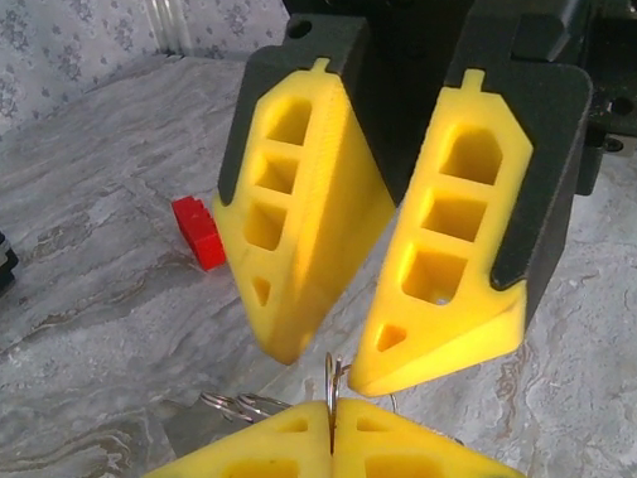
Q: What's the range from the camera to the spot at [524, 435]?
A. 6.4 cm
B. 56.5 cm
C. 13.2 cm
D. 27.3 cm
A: D
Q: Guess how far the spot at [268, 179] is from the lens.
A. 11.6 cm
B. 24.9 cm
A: A
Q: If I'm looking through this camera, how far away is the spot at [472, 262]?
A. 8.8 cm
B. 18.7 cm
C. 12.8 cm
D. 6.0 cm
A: A
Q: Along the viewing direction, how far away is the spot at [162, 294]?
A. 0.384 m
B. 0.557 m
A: A
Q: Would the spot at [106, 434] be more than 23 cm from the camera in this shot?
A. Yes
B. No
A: A
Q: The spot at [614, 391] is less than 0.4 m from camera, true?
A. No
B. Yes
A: B
